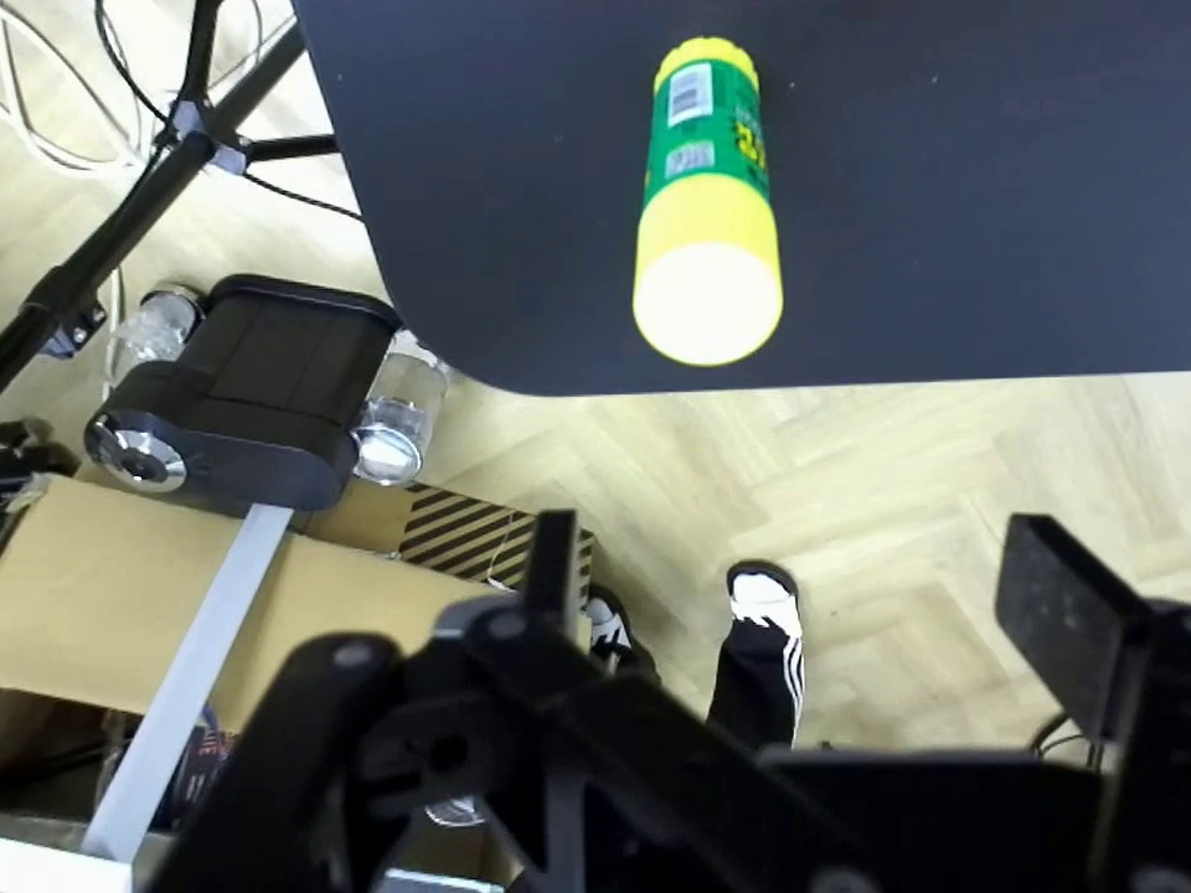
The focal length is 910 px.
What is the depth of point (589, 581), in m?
1.607
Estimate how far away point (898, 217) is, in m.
0.293
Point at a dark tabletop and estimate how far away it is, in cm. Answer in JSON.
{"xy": [1008, 223], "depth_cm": 29.3}
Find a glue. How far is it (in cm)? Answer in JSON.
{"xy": [705, 186], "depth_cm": 19.9}
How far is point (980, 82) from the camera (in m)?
0.261
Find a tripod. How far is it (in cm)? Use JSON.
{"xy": [16, 347], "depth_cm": 47.0}
